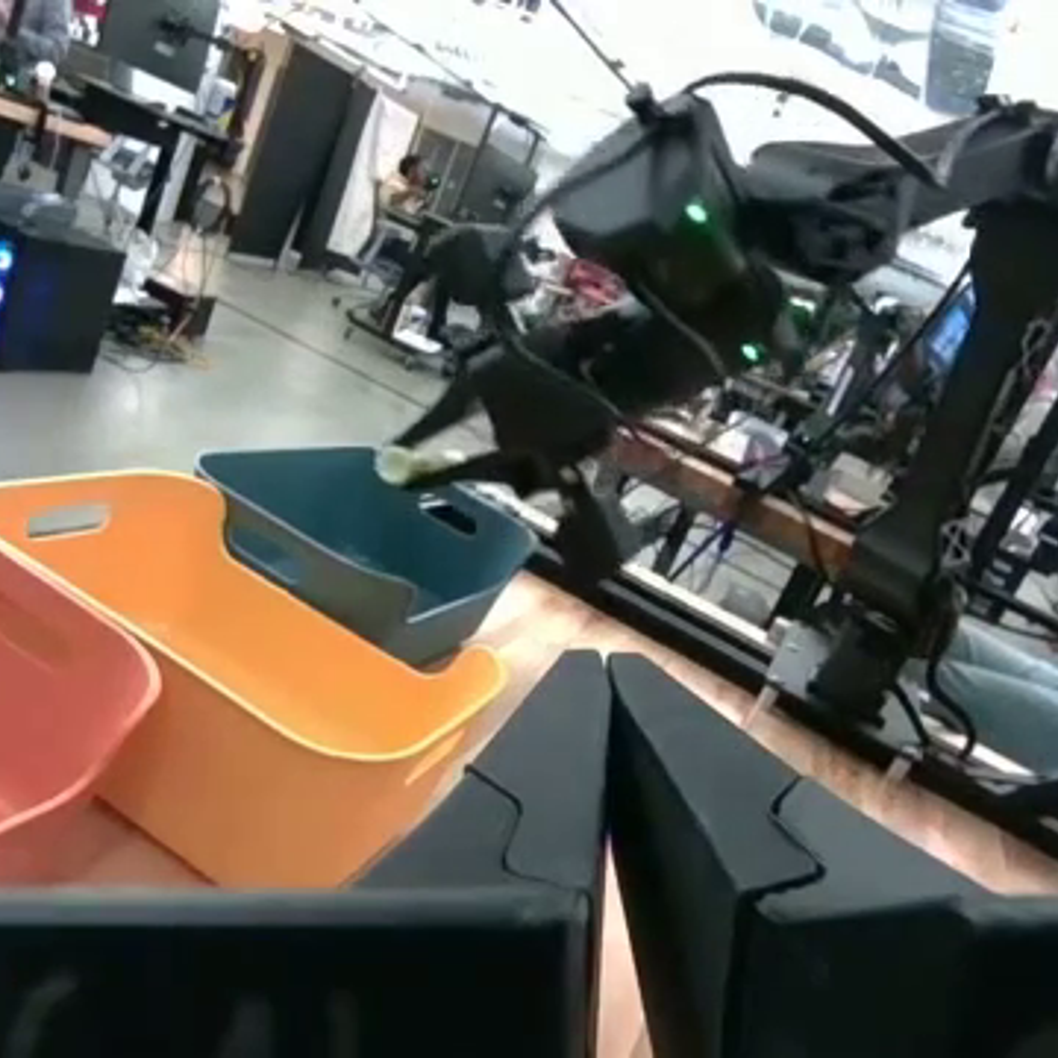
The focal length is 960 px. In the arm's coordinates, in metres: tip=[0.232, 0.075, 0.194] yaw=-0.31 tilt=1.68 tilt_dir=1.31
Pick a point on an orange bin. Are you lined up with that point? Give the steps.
Orange bin: at (277, 768)
Where the gripper would land if lowered vertically: below the picture
Error right in the picture ≈ -0.046 m
Error up in the picture ≈ 0.176 m
Picture right, in the arm's axes = (cos(yaw), sin(yaw)) = (cos(-0.31), sin(-0.31)) = (0.952, -0.305)
Picture up, in the arm's axes = (-sin(yaw), cos(yaw)) = (0.305, 0.952)
Move = error right × picture right + error up × picture up = -0.046 × (0.952, -0.305) + 0.176 × (0.305, 0.952) = (0.010, 0.182) m
Goal = tip + move = (0.232, 0.075) + (0.010, 0.182) = (0.242, 0.257) m
Distance to move = √(0.010² + 0.182²) = 0.182 m
Lined up (within 0.02 m)? 0.182 ≥ 0.02, so no
